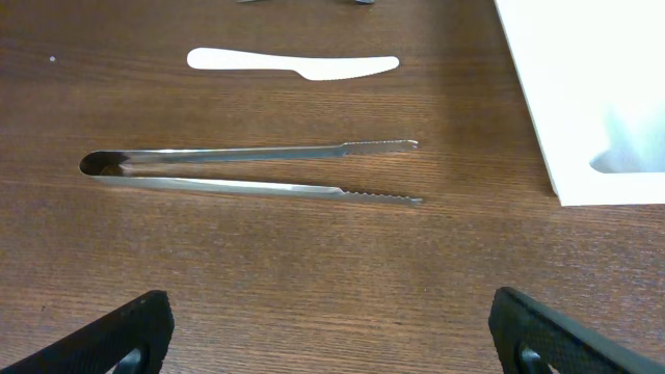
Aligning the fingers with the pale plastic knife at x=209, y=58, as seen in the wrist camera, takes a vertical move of 45 mm up.
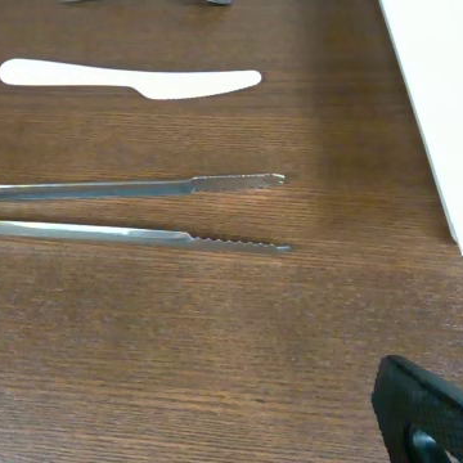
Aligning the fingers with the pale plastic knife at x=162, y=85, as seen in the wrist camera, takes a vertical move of 39 mm up.
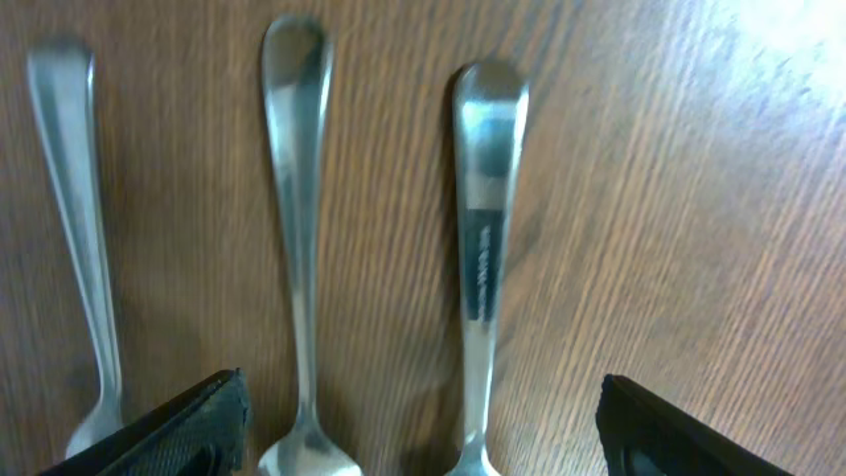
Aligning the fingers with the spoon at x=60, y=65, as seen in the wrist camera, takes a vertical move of 65 mm up.
